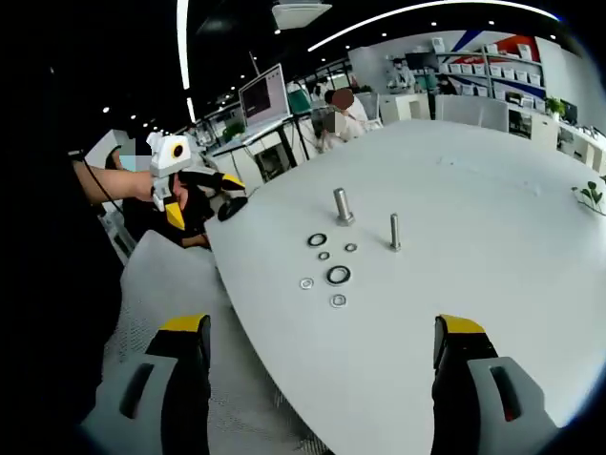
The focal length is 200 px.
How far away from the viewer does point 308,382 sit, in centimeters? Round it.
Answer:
16 centimeters
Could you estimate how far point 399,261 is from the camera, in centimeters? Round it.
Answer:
25 centimeters
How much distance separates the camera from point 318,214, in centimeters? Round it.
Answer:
41 centimeters
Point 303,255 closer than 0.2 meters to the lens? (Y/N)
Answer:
N
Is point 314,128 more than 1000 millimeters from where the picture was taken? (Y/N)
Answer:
Y
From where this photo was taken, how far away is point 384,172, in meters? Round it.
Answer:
0.47 meters
